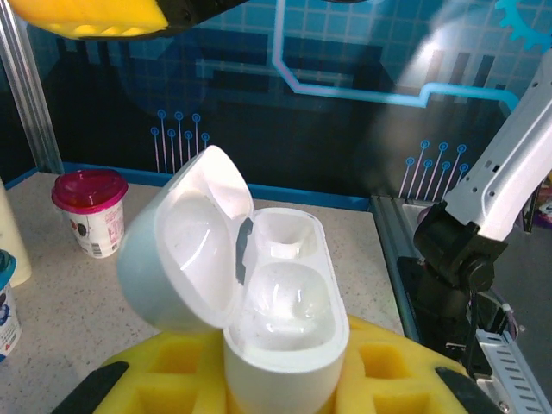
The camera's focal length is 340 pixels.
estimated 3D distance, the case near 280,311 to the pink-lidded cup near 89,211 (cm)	44.3
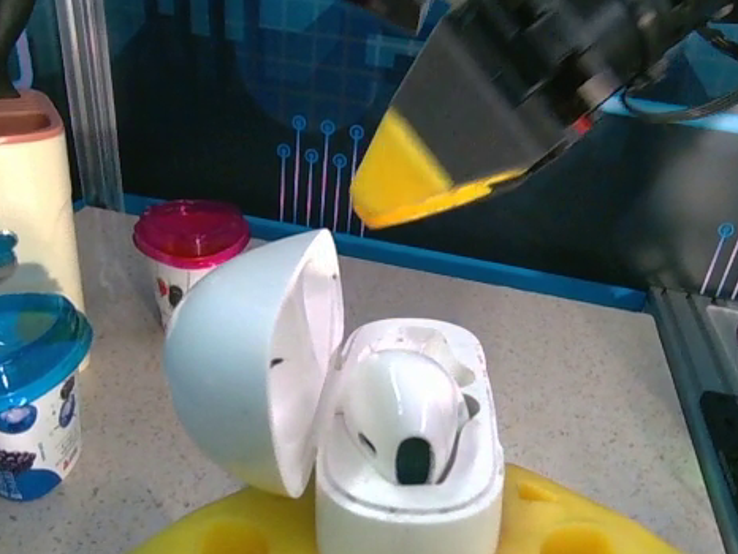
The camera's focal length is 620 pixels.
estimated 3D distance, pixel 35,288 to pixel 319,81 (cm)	40.7
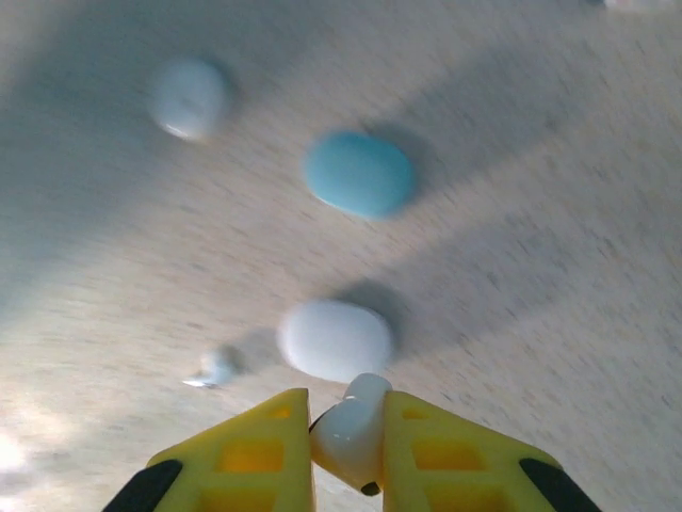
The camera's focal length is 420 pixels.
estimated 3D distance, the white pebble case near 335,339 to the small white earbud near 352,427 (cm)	13.2
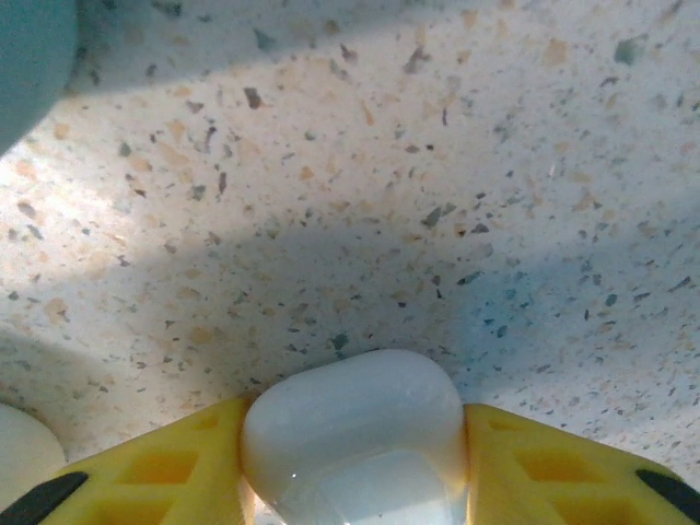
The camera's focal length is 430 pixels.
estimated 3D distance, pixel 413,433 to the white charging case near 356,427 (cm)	1.1
